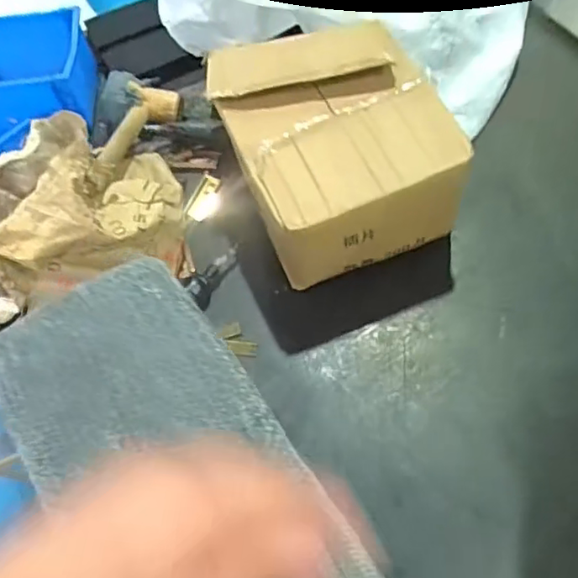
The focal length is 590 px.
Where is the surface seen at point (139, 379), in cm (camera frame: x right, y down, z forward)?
(-9.0, 5.4, 35.2)

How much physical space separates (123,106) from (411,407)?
701 mm

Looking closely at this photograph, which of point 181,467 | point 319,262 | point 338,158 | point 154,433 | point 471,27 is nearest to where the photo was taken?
point 181,467

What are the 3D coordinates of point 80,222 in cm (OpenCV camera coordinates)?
(-26.8, -8.6, 75.5)

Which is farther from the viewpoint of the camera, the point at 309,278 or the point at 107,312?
the point at 309,278

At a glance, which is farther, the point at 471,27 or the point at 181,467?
the point at 471,27

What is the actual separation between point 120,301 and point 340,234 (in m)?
0.456

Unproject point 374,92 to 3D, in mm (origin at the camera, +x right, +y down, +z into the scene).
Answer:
(121, -277, 832)

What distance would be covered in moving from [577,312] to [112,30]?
3.177 ft

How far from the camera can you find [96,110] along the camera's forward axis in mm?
1123

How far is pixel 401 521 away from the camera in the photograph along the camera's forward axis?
772 mm

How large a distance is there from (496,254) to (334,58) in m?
0.387

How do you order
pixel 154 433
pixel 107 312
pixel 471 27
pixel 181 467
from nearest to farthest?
1. pixel 181 467
2. pixel 154 433
3. pixel 107 312
4. pixel 471 27

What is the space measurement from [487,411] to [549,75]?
63.5 cm

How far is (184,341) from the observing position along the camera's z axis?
0.362 meters

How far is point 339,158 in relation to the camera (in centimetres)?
76.8

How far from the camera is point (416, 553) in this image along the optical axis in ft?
2.472

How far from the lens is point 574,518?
29.02 inches

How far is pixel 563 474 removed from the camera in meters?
0.760

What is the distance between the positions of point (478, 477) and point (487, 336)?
0.200 metres

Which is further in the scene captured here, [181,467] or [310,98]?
[310,98]

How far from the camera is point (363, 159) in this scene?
30.23 inches

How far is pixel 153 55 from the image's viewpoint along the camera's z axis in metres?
1.131
